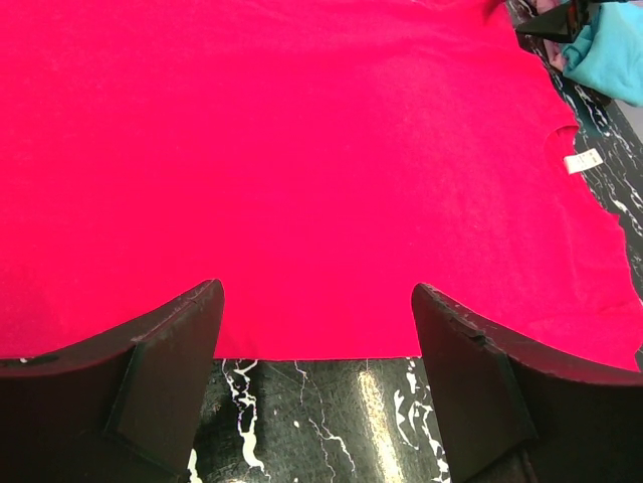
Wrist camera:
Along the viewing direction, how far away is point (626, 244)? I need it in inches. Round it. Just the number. 19
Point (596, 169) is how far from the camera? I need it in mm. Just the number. 542
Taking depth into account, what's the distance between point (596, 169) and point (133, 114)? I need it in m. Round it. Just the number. 0.58
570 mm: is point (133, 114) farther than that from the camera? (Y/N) N
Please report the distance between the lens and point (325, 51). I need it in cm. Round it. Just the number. 40
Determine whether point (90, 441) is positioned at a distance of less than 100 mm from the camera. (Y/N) Y
